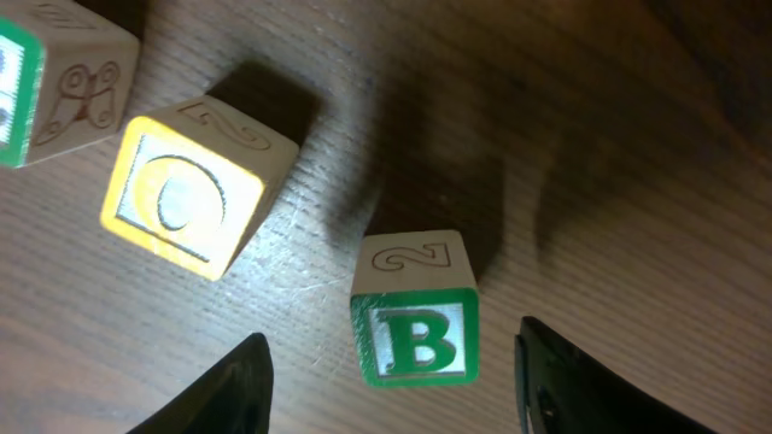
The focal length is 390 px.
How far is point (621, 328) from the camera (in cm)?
12.7
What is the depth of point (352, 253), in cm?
12.1
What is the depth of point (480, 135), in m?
0.10
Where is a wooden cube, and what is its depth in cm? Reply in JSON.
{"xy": [205, 162], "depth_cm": 7.9}
